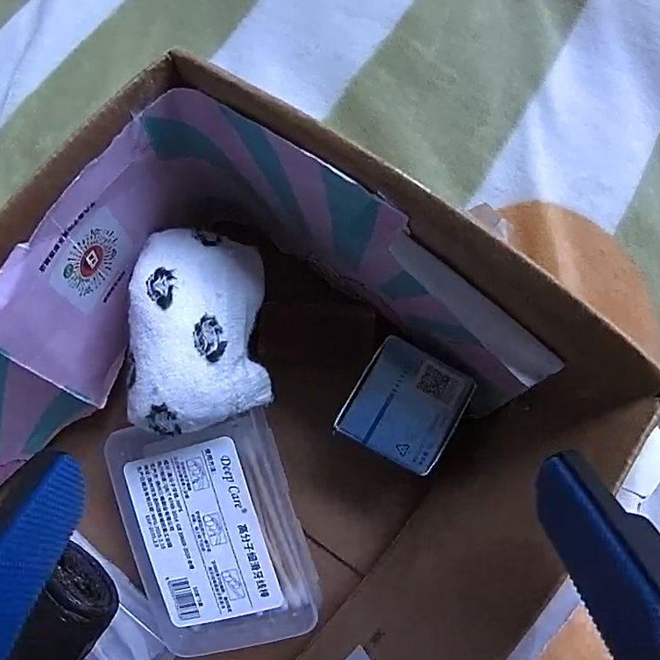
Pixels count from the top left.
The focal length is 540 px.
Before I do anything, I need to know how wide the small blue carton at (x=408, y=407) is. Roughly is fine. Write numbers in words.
Four centimetres
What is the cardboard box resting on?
The cardboard box is resting on a green and white striped fabric.
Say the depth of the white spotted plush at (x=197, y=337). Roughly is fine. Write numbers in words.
Fifteen centimetres
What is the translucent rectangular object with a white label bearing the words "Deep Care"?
A plastic case of floss picks
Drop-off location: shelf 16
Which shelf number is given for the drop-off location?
Shelf 16
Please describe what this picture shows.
An open cardboard box on a striped fabric holds a white fuzzy item with black markings, a translucent plastic case and a small blue carton, with blue gripper fingers visible at the edges.
